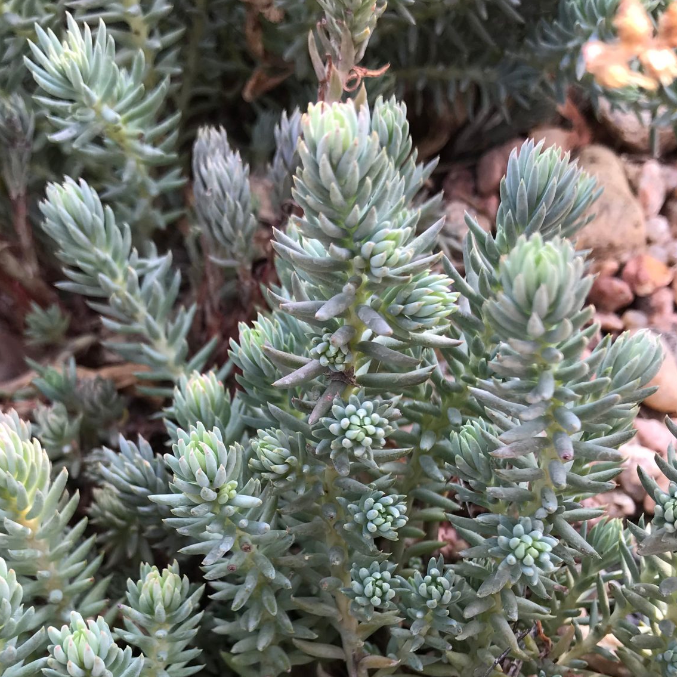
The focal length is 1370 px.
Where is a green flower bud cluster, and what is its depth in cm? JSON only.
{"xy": [356, 429], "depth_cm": 27.6}
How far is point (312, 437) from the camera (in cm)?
29.2
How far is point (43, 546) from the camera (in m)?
0.305
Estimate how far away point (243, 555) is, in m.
0.295
